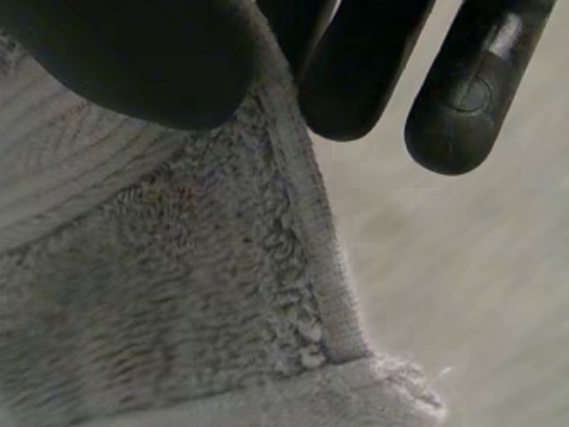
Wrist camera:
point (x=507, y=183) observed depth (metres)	0.59
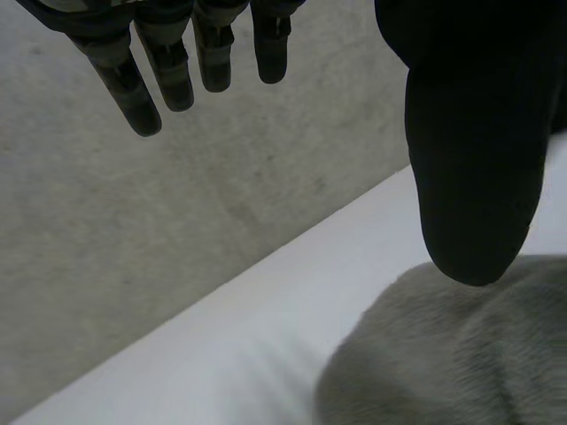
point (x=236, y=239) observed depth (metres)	0.68
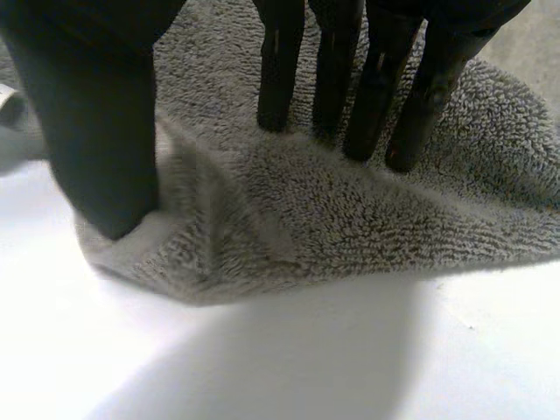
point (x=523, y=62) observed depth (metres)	0.57
